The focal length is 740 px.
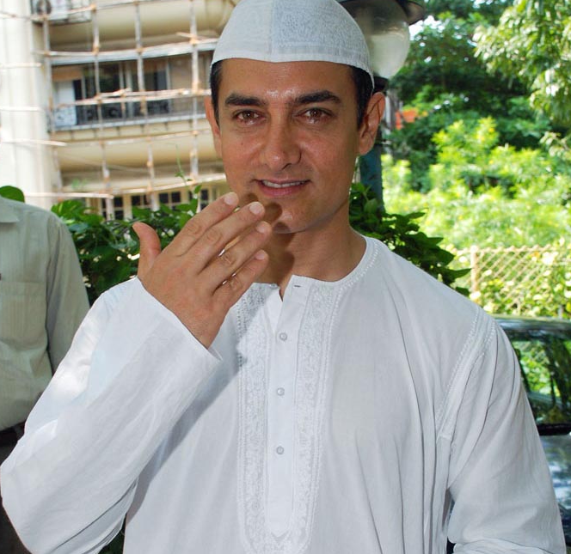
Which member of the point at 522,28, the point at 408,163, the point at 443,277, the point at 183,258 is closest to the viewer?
the point at 183,258

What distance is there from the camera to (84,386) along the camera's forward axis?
143 cm

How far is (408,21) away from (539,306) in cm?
685

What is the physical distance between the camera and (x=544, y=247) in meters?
9.87

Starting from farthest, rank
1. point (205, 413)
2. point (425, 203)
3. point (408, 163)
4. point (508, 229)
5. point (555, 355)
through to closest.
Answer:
1. point (408, 163)
2. point (425, 203)
3. point (508, 229)
4. point (555, 355)
5. point (205, 413)

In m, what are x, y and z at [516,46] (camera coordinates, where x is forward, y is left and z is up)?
(9.17, -2.88, 2.87)

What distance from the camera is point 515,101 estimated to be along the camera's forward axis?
58.4ft

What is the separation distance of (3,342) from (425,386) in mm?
1786

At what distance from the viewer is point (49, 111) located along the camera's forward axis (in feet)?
63.9

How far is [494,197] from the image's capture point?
522 inches

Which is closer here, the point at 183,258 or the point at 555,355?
the point at 183,258

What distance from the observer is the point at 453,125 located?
16.6 metres

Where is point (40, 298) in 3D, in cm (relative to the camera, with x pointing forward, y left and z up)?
(283, 93, -8)

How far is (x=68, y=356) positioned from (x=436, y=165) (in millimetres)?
15923

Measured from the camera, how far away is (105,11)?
64.3 feet

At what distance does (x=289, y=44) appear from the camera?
1.56 m

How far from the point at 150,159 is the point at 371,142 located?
1751 cm

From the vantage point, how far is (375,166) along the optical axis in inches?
147

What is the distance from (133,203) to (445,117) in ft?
29.1

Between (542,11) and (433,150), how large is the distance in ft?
34.0

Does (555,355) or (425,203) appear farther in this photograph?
(425,203)

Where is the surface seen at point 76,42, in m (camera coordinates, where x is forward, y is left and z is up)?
(20.34, 5.74, 6.46)

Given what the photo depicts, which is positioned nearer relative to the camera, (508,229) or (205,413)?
(205,413)
